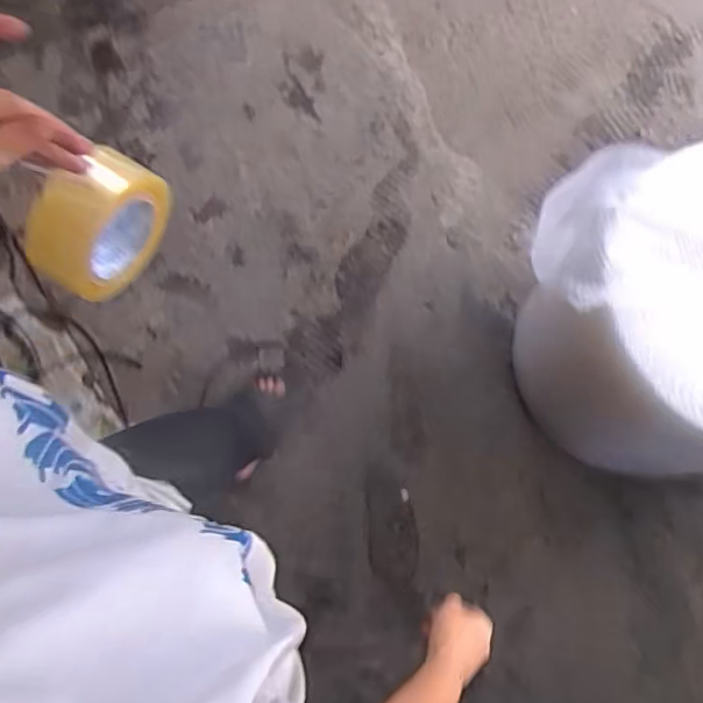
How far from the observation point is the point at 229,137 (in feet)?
5.342

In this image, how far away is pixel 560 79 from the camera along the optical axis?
1681mm

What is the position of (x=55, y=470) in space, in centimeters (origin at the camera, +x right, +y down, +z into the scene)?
(-15.5, 6.3, 34.3)

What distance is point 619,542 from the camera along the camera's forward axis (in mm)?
1440

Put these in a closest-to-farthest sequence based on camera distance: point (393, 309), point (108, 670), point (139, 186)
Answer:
point (108, 670) → point (139, 186) → point (393, 309)

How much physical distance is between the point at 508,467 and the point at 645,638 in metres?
0.484

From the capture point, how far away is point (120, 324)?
144.5 cm

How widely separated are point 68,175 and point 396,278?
3.569 feet

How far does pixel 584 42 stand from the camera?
169.3 centimetres

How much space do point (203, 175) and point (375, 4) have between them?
0.668 meters

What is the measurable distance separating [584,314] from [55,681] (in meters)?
0.994

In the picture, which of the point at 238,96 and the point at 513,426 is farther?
the point at 238,96

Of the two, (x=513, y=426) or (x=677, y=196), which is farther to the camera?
(x=513, y=426)

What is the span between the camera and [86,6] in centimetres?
160.9

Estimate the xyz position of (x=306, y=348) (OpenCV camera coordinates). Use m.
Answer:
(-0.101, -0.007, 1.473)

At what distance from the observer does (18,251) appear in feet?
4.780

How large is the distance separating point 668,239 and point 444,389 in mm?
573

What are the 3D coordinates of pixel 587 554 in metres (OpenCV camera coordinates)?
(0.522, 0.450, 1.450)

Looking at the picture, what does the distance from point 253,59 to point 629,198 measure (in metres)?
1.036

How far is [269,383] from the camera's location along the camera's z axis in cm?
140.9

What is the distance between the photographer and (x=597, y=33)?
66.95 inches

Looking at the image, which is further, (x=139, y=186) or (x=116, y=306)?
(x=116, y=306)

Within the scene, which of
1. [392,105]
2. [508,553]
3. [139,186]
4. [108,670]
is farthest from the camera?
[392,105]
